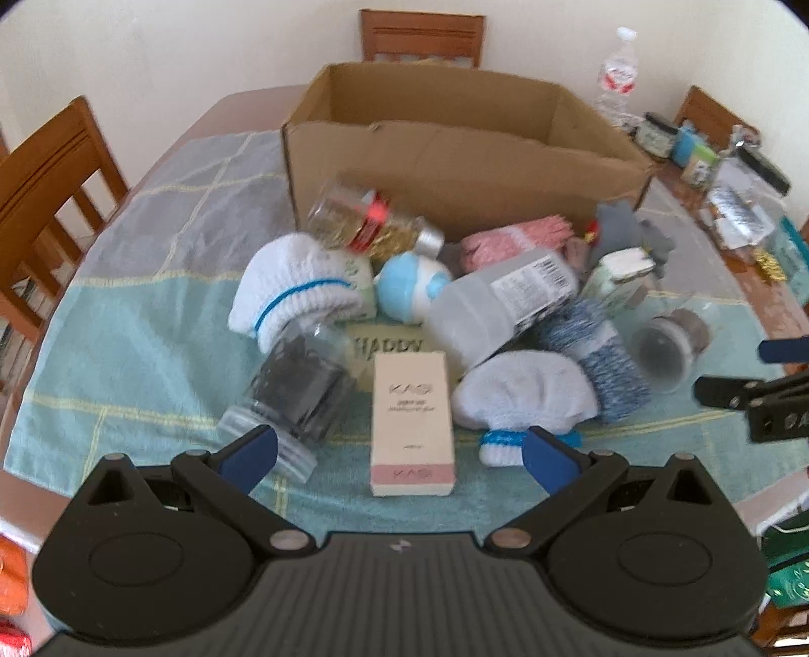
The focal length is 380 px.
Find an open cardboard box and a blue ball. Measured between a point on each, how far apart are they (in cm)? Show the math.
Open cardboard box: pixel (455, 167), depth ≈ 24.2 cm
Blue ball: pixel (409, 285), depth ≈ 22.5 cm
Gap across the image ≈ 9.3 cm
Depth gap = 24.2 - 22.5 = 1.7 cm
Total distance = sqrt(gap across the image^2 + depth gap^2) = sqrt(9.3^2 + 1.7^2) = 9.5 cm
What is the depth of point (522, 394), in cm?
18.6
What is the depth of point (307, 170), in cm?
24.7
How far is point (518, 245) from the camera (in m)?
0.24
